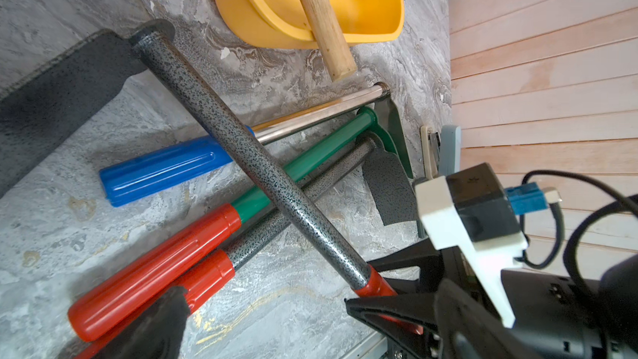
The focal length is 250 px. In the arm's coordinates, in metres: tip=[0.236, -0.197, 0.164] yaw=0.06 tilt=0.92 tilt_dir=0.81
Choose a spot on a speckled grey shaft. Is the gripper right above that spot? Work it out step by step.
Speckled grey shaft: pixel (162, 56)
Going straight down, the gripper lands at: (190, 236)
Error right in the picture ≈ -0.033 m
Error up in the picture ≈ 0.109 m
Picture right, in the arm's axes = (cos(yaw), sin(yaw)) = (cos(0.06), sin(0.06)) = (0.998, 0.060)
Picture up, in the arm's axes = (-sin(yaw), cos(yaw)) = (-0.060, 0.998)
Move = error right × picture right + error up × picture up = -0.033 × (0.998, 0.060) + 0.109 × (-0.060, 0.998) = (-0.039, 0.107) m
Goal = tip + move = (0.236, -0.197) + (-0.039, 0.107) = (0.197, -0.090) m
Distance to move = √((-0.039)² + 0.107²) = 0.114 m
Lined up (within 0.02 m)? 0.114 ≥ 0.02, so no
